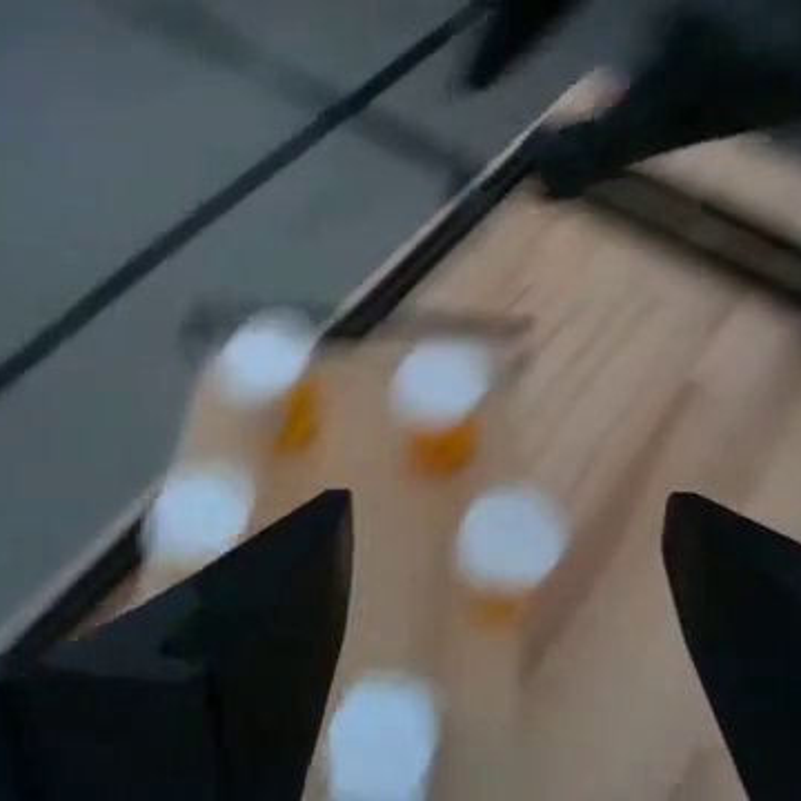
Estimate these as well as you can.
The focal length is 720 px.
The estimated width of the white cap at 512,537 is 0.047 metres.
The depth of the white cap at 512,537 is 0.311 metres.
